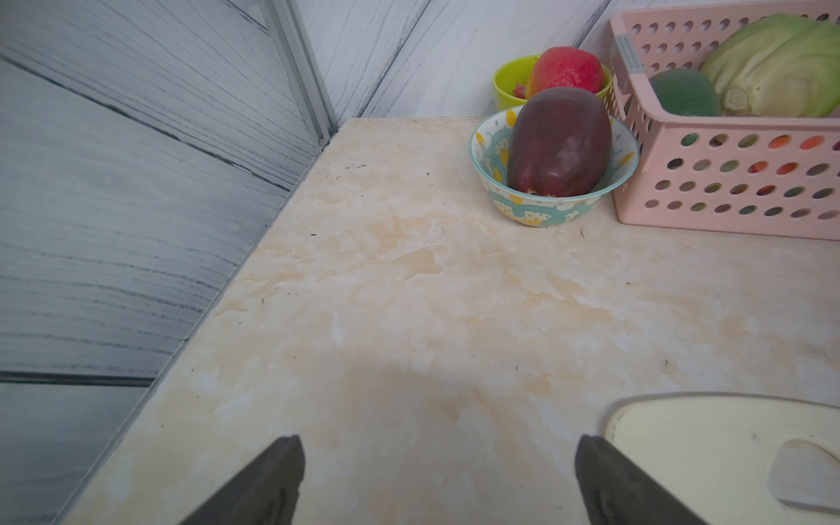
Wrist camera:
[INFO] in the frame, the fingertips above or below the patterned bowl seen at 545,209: Below.
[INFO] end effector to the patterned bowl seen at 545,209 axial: 5.3in.
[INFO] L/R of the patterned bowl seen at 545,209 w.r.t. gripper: Right.
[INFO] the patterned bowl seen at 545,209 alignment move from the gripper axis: 3.2in right / 1.2in up.
